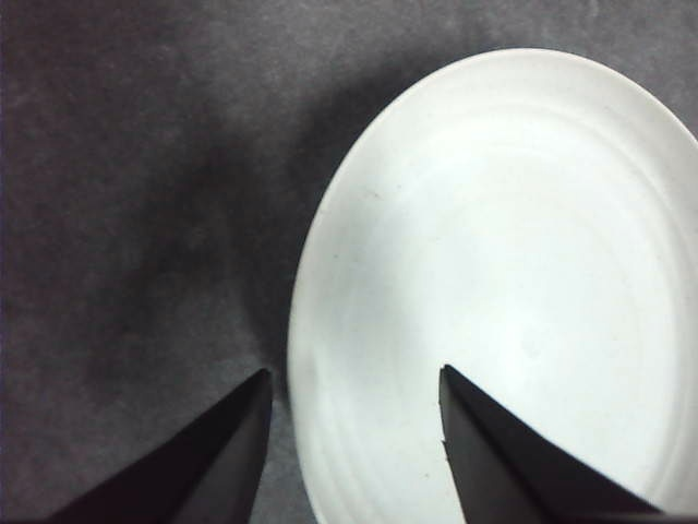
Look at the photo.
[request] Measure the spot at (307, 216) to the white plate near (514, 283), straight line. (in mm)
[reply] 85 mm
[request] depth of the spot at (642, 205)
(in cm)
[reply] 21.2 cm
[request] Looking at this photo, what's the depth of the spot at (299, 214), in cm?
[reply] 17.7 cm
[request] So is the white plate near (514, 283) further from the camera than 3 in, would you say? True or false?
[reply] True
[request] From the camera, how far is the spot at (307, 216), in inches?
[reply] 7.0 in
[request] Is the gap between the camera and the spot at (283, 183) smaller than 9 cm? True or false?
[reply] False
